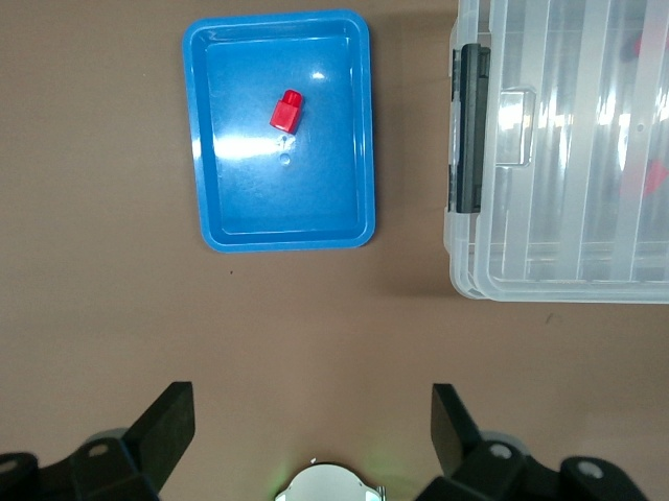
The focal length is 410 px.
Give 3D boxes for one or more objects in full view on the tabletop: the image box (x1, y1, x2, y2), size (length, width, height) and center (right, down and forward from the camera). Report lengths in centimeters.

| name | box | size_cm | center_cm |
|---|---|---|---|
| blue plastic tray | [183, 10, 375, 252] | [32.7, 26.2, 2.9] | [-7.7, -16.6, 60.2] |

